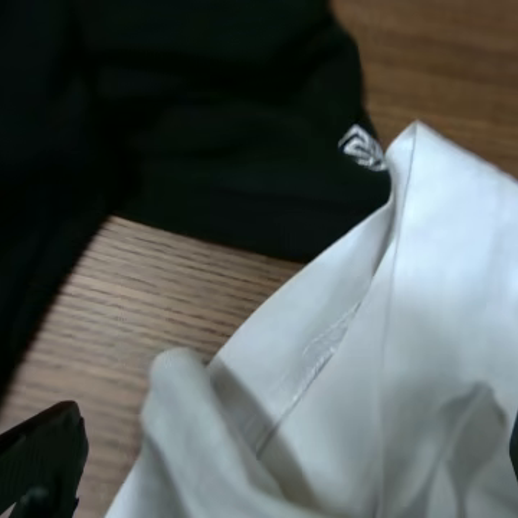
- Suppose a half-photo thumbnail must exclude the part of the white fabric at column 489, row 301. Which half, left or right, should it show?
a: left b: right
- a
- Turning the photo upside down by spinning it 180 degrees, on which side would the black garment at column 45, row 112 appear, left or right?
a: right b: left
- a
- Where would the black garment at column 45, row 112 land, bottom or top, once the image is given a quarter-turn clockwise?
a: bottom b: top
- b
